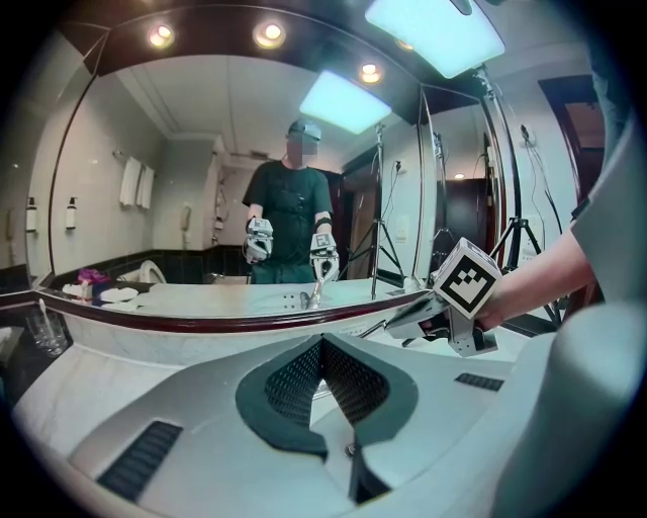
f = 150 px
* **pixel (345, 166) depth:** 184.1 centimeters
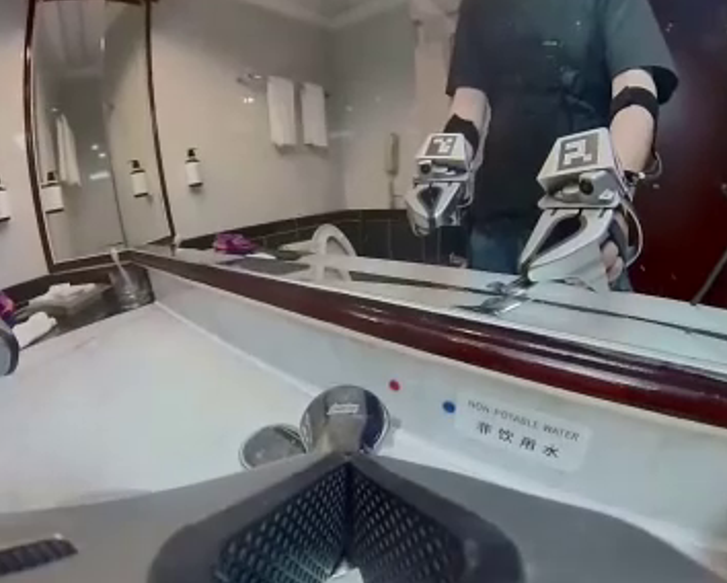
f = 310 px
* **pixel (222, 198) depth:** 140.8 centimeters
